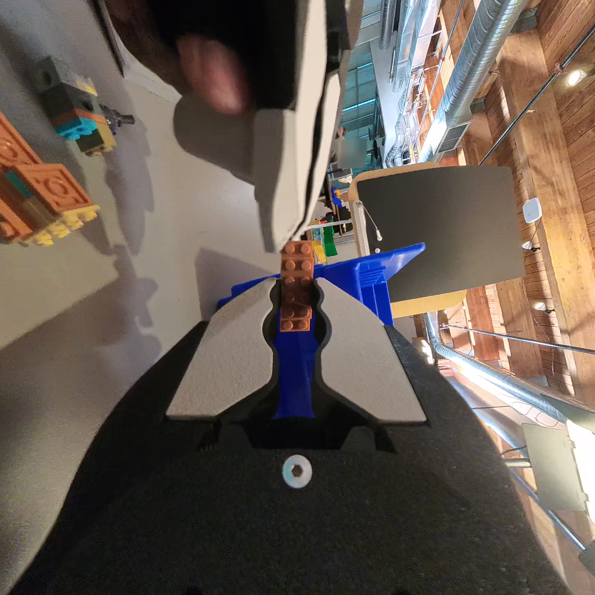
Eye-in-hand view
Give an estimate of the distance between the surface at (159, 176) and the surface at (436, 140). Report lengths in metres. It's about 5.095 m.
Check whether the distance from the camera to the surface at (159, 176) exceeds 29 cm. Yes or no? no
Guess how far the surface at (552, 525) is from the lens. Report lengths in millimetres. About 3937 mm from the camera.
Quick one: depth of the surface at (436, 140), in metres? It's 4.003 m away.
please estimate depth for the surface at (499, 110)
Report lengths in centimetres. Around 376.9 cm.
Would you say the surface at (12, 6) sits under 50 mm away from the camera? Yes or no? no
